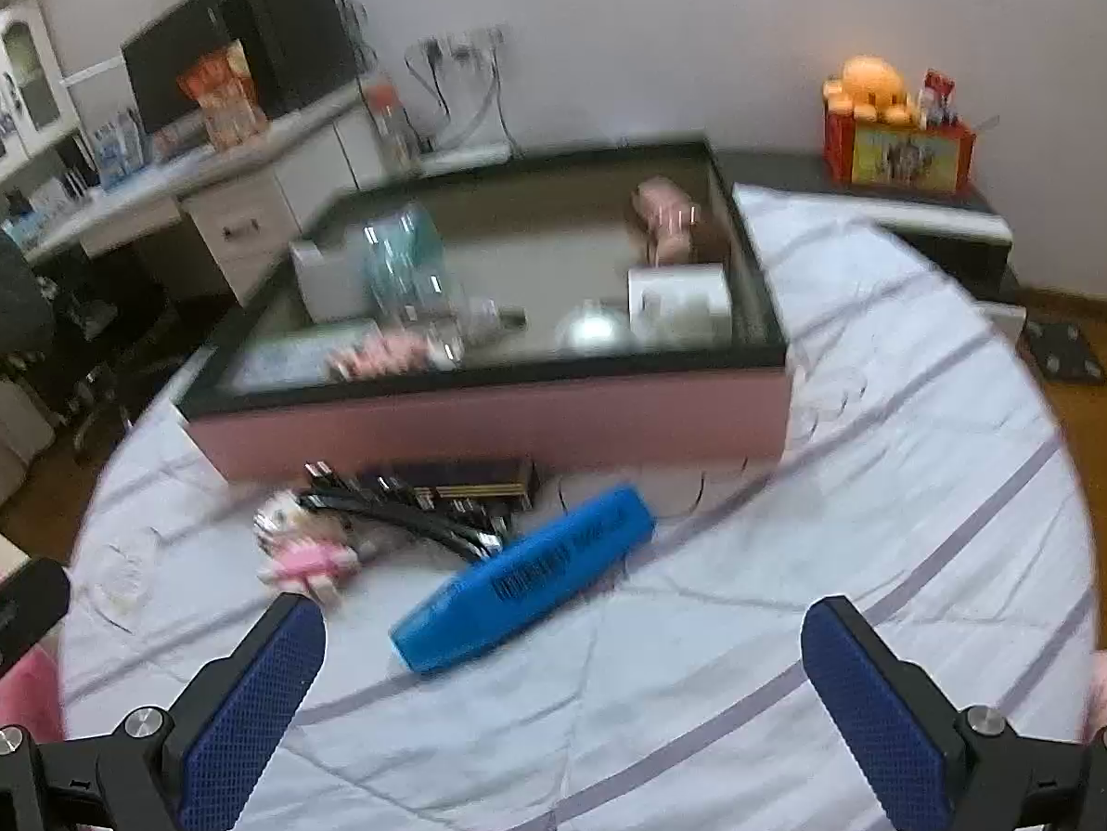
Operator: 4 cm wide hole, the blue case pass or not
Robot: yes
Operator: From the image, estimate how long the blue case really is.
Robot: 10.3 cm
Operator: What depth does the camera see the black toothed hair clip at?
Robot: 21.4 cm
